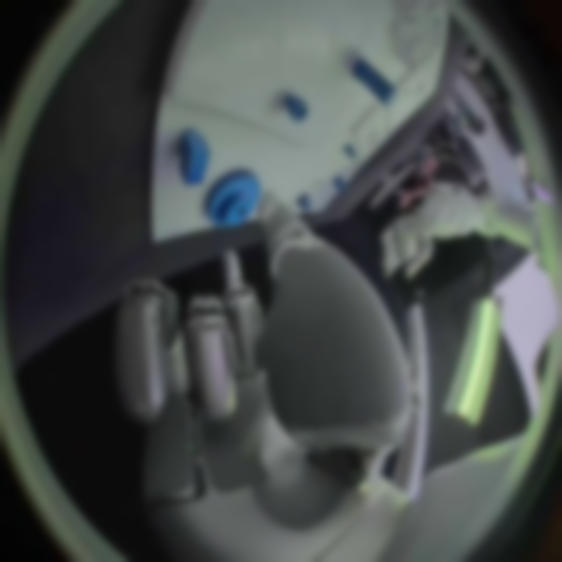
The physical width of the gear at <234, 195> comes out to 5.9 centimeters.
